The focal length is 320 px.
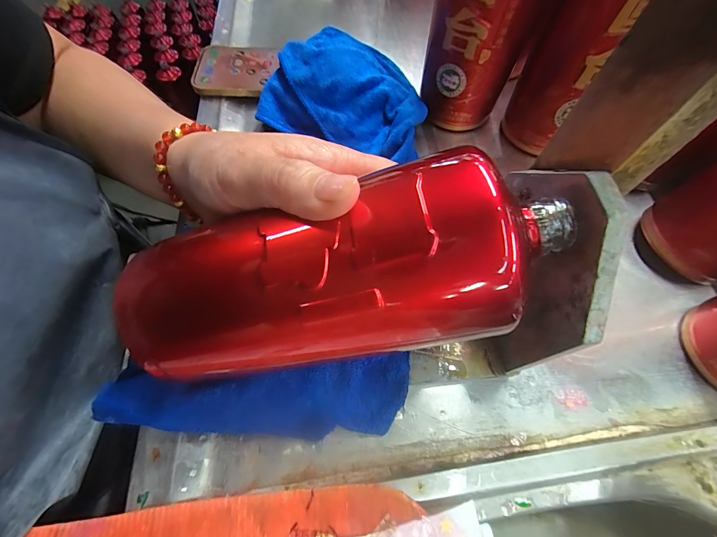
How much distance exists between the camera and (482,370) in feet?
0.688

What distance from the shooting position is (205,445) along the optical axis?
0.644ft

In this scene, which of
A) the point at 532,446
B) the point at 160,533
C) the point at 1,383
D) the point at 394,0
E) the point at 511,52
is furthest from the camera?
the point at 394,0

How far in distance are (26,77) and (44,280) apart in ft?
0.523

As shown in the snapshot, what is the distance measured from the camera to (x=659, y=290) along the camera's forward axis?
0.247m

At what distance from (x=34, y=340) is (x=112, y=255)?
0.069 meters

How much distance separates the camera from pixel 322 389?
179 millimetres

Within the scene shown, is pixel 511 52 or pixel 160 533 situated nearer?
pixel 160 533

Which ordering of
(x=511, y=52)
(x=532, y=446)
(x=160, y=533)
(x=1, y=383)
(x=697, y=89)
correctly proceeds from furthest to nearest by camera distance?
(x=511, y=52) > (x=532, y=446) > (x=160, y=533) > (x=1, y=383) > (x=697, y=89)

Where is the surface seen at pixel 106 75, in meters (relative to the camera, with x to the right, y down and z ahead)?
(-0.190, -0.145, 0.240)

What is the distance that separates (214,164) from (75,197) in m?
0.135

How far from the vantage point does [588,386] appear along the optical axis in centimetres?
21.5

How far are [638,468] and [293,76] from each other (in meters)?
0.383

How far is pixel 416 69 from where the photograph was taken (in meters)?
0.377

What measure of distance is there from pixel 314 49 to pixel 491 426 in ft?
1.074

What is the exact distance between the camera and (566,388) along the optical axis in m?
0.215

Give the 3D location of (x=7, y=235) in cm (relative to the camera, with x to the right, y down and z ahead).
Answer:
(-17.4, -1.6, 15.9)

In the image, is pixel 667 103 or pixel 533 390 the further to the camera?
pixel 533 390

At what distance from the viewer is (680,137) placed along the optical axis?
113 mm

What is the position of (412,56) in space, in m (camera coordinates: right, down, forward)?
(0.063, -0.247, 0.371)

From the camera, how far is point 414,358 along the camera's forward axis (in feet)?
0.700

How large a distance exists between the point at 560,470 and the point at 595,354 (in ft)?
0.273
